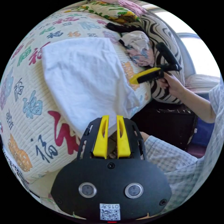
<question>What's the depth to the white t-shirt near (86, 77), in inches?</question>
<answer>7.7 in</answer>
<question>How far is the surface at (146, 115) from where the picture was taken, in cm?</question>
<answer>61.3 cm</answer>
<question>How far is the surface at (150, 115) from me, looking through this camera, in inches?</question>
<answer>23.0 in</answer>
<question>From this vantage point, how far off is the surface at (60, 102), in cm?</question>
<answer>15.9 cm</answer>
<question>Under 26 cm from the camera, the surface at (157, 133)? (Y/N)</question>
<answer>N</answer>
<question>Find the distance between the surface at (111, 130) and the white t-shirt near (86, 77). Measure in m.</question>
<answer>0.239 m</answer>
